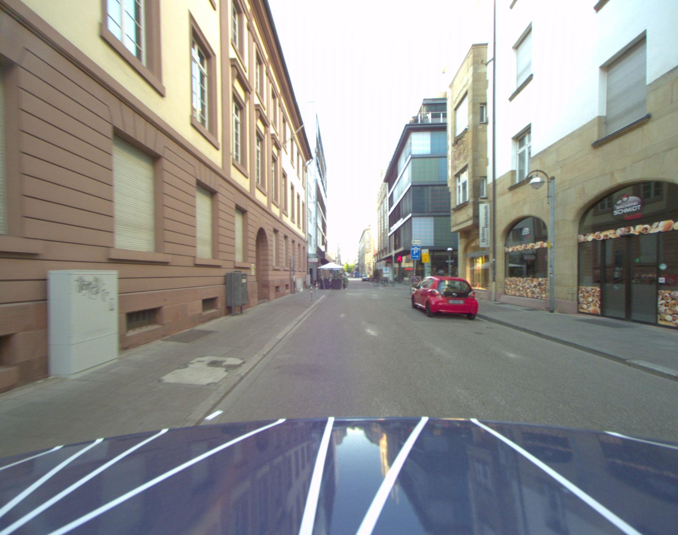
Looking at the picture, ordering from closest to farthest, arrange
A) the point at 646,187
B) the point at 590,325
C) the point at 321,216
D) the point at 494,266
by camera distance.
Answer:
the point at 646,187
the point at 590,325
the point at 494,266
the point at 321,216

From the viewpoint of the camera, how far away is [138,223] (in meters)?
5.73

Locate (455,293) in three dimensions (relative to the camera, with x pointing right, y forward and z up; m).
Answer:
(4.32, 10.38, -0.97)

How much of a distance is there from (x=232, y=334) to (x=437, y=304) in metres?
6.51

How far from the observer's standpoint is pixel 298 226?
23.6 m

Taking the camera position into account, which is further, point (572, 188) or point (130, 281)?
point (572, 188)

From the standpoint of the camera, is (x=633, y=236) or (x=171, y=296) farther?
(x=633, y=236)

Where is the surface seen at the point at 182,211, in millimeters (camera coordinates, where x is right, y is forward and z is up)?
(-3945, 6905, 1404)

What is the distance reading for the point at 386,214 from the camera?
169 feet

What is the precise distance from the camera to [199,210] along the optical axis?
819cm

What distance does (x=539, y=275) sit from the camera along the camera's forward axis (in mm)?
13089

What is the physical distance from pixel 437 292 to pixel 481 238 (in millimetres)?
6176

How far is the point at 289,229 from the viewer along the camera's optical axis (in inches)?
777

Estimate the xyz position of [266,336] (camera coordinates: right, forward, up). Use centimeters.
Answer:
(-194, 723, -183)

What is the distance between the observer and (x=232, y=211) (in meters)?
9.91

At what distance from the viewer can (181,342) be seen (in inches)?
244

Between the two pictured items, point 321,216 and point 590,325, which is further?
point 321,216

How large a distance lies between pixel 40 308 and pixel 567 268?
41.8 ft

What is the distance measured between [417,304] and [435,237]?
20.3m

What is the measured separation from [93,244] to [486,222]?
14846 millimetres

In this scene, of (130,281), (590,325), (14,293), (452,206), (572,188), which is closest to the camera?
(14,293)

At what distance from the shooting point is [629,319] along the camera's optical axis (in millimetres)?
7451

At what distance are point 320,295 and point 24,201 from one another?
1718 centimetres
